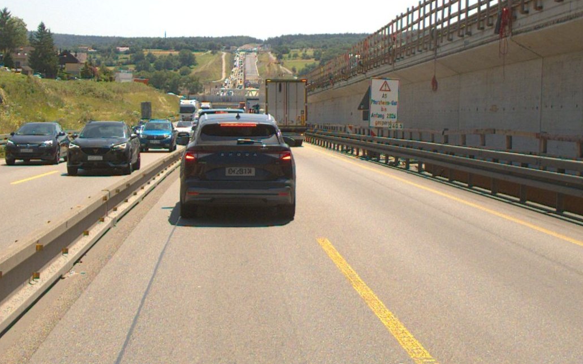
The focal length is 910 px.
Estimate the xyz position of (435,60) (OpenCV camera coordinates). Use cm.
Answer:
(591, -479, 3776)

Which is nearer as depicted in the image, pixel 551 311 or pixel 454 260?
pixel 551 311

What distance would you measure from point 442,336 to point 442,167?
22082 mm

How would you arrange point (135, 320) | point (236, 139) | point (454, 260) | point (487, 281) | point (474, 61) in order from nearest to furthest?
point (135, 320)
point (487, 281)
point (454, 260)
point (236, 139)
point (474, 61)

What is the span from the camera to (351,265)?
386 inches

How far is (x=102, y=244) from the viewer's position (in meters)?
11.2

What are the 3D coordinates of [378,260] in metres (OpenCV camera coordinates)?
(0.96, 0.83, 10.32)

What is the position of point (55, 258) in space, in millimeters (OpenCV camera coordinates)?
(-2301, 716, 8853)

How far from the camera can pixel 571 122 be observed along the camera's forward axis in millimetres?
25464

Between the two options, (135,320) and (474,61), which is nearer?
(135,320)

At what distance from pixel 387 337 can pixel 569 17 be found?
1800 centimetres

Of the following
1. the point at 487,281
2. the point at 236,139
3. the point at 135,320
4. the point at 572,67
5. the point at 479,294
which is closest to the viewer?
the point at 135,320

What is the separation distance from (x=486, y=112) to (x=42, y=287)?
2794cm

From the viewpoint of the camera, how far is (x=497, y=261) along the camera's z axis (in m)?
10.4

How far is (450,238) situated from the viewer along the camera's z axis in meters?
12.2

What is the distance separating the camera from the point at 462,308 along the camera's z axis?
304 inches

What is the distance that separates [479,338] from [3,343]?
3365 millimetres

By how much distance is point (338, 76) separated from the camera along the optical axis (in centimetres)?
7176

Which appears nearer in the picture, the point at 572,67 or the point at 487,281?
the point at 487,281

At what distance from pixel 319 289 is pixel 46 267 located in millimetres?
2539

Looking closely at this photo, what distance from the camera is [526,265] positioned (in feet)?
33.0

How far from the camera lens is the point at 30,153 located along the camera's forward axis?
3232cm

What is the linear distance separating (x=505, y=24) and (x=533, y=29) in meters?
1.76
